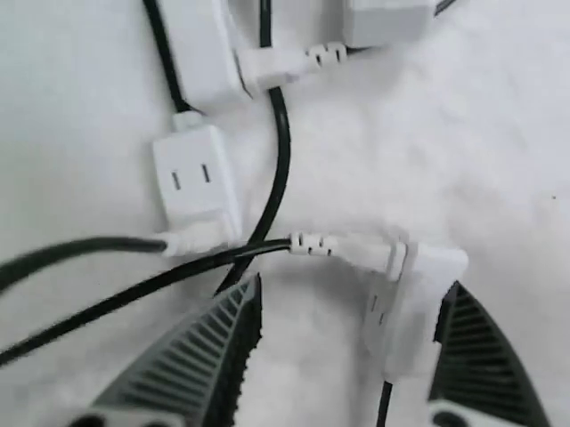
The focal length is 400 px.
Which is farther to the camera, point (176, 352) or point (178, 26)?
point (178, 26)

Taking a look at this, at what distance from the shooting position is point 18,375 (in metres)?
0.189

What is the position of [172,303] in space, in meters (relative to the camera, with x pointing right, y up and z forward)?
(-0.050, -0.040, 0.179)

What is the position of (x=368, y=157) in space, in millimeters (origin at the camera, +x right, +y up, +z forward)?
(34, 23, 165)

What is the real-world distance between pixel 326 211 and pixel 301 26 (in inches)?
2.99

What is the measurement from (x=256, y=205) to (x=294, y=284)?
0.037 meters

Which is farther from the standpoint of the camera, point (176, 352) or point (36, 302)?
point (36, 302)

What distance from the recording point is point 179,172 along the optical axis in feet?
0.502

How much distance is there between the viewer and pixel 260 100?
168 millimetres

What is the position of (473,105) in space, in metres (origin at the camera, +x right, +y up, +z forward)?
(0.074, 0.043, 0.160)

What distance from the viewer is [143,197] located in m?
0.177

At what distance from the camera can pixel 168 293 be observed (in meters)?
0.179

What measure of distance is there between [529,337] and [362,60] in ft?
0.431

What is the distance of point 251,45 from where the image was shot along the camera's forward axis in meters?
0.165

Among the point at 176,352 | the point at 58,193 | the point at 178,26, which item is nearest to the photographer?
the point at 176,352

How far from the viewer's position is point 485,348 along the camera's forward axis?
90 mm

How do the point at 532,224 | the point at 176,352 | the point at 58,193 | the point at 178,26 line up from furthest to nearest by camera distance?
the point at 58,193 > the point at 532,224 > the point at 178,26 > the point at 176,352

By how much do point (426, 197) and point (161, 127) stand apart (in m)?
0.115

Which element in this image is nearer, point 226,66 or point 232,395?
point 232,395

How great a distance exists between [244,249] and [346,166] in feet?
0.177

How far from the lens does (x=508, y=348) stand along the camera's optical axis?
0.292 ft

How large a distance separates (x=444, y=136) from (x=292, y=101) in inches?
2.48

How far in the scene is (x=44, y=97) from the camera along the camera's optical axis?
178mm
